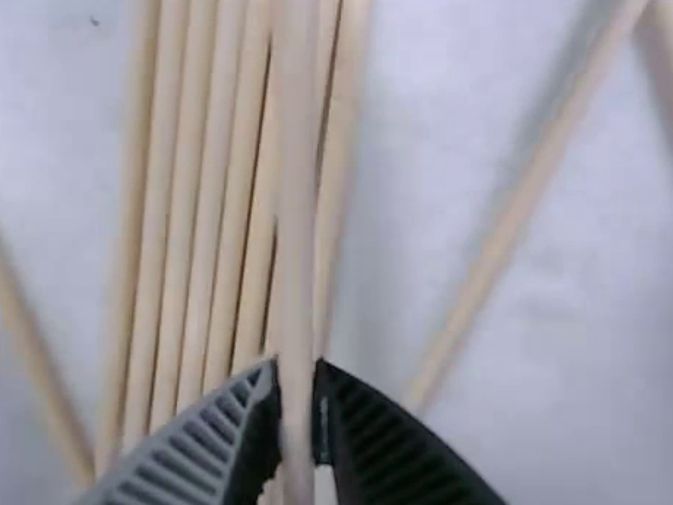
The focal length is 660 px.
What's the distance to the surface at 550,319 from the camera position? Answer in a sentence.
I'd say 15.0 cm.
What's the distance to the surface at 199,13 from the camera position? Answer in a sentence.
I'd say 13.0 cm.
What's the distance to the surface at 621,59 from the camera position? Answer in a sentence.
I'd say 13.0 cm.
